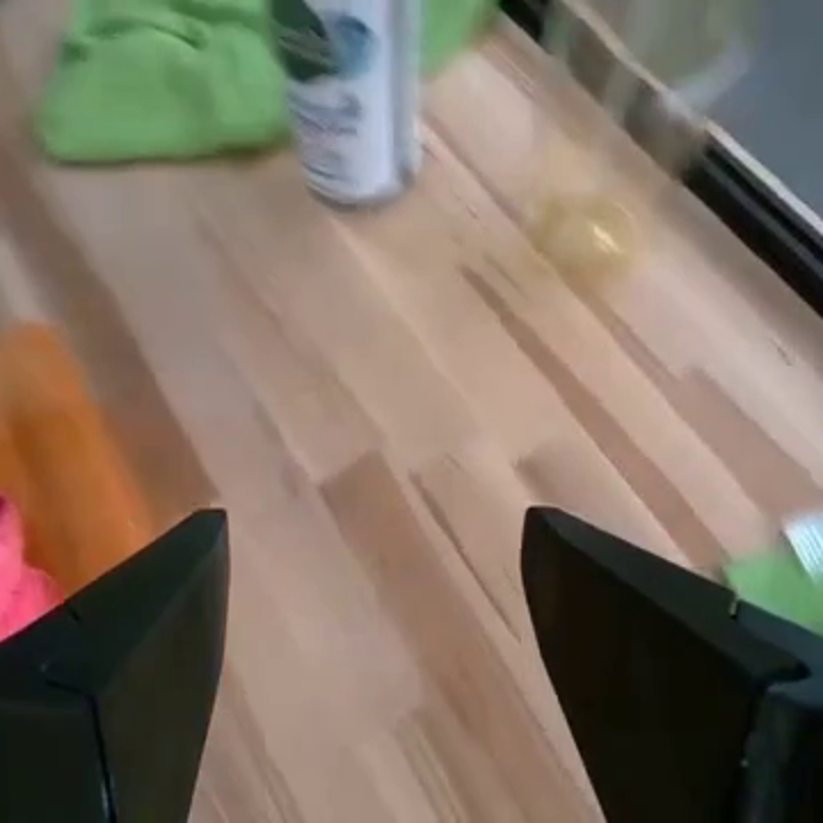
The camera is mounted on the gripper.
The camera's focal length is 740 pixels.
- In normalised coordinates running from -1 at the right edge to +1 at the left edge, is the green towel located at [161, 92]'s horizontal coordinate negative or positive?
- positive
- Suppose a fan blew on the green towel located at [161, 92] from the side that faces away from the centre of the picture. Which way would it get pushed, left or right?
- right
